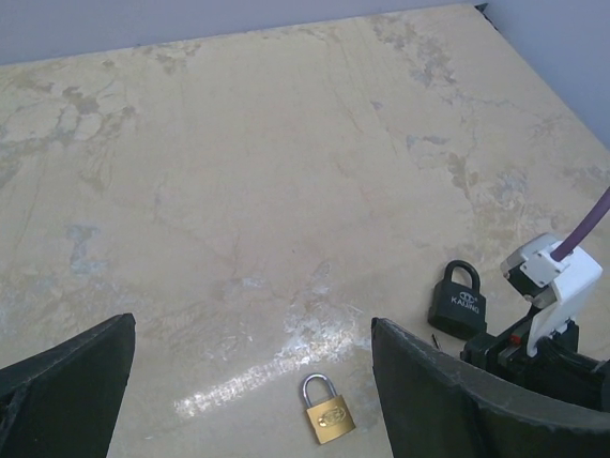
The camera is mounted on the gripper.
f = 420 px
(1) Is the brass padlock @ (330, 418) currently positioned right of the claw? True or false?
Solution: true
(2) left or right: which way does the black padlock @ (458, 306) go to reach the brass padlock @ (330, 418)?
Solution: left
